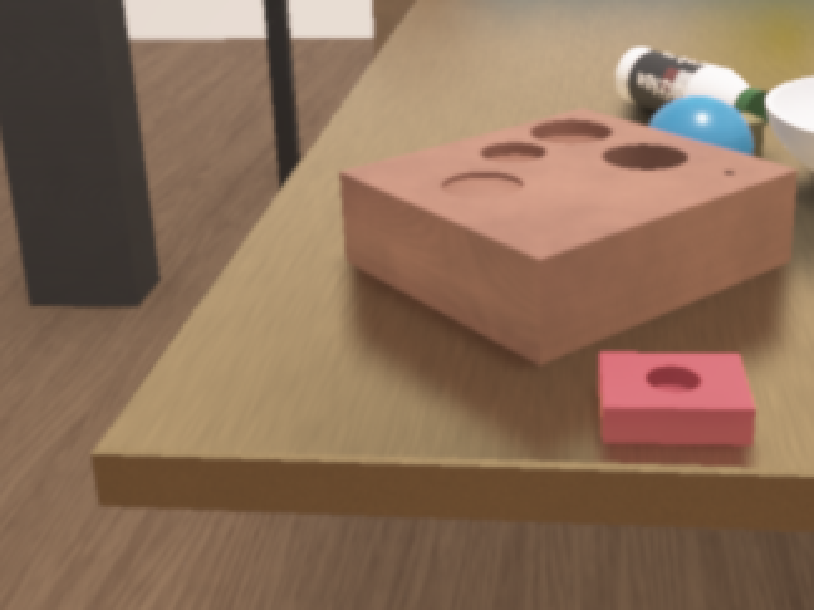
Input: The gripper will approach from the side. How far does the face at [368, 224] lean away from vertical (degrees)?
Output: 0
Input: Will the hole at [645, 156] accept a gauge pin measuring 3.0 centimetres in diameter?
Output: yes
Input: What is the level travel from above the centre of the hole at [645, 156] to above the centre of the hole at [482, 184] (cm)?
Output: 10.3
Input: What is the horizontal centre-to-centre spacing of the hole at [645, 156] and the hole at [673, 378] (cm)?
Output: 19.4
